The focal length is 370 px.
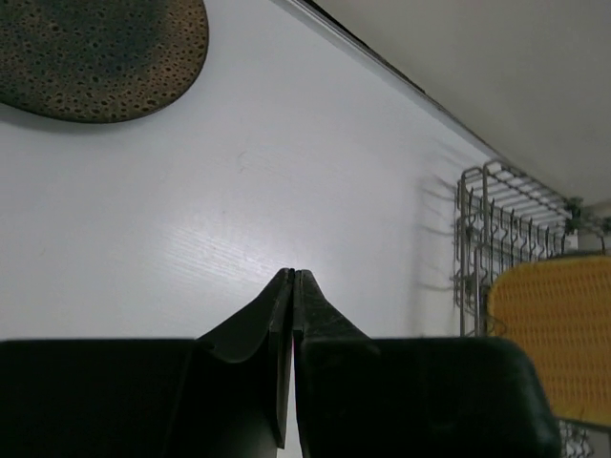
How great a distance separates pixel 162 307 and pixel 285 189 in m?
0.181

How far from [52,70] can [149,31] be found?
9.9 cm

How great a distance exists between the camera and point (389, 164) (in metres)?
0.524

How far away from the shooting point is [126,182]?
33.3cm

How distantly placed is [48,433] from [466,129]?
28.31 inches

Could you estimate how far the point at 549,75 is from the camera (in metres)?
0.551

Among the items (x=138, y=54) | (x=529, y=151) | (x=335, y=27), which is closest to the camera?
(x=138, y=54)

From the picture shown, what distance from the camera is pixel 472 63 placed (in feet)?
1.814

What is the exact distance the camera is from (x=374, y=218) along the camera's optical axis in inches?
19.18

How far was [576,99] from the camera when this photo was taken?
0.582m

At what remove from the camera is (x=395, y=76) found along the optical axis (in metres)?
0.573

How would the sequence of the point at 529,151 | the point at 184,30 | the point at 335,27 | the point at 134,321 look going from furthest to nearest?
the point at 529,151
the point at 335,27
the point at 184,30
the point at 134,321

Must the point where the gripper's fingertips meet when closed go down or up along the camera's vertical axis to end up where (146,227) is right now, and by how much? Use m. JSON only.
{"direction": "up", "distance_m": 0.022}

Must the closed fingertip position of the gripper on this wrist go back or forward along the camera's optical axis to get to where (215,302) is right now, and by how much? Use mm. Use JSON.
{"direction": "forward", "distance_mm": 205}

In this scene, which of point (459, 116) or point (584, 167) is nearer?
point (459, 116)

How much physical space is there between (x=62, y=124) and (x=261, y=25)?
259 millimetres

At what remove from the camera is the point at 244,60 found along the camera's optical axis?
42.7 centimetres

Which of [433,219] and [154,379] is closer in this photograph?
[154,379]

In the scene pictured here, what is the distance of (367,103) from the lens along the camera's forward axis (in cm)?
52.3

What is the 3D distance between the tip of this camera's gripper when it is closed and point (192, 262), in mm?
226

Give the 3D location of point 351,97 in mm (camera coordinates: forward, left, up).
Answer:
(510, -59, 187)

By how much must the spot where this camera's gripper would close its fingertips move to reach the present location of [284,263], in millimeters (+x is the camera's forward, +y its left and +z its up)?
(253, 19, -15)

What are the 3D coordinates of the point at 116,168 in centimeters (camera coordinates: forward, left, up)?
(33.1, 17.1, 5.9)

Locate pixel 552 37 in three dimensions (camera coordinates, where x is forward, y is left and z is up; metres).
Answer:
(0.497, -0.328, 0.265)

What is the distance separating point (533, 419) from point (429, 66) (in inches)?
24.71

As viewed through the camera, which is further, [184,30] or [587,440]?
[587,440]

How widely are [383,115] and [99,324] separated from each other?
1.438 feet
